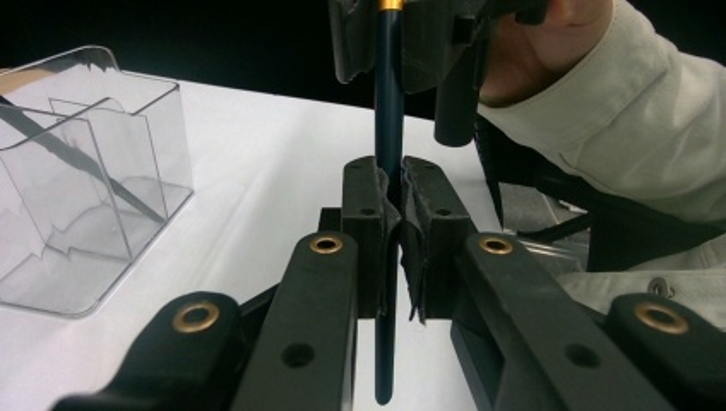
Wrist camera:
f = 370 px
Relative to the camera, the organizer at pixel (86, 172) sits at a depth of 0.18 metres.
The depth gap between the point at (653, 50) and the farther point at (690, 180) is 0.04 metres.
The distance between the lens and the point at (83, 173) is 0.17 metres.
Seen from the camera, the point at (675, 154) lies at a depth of 0.26 metres.
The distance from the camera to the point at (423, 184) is 0.10 metres.
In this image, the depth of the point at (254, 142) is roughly 0.37 metres.
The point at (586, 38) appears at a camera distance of 0.21 metres.
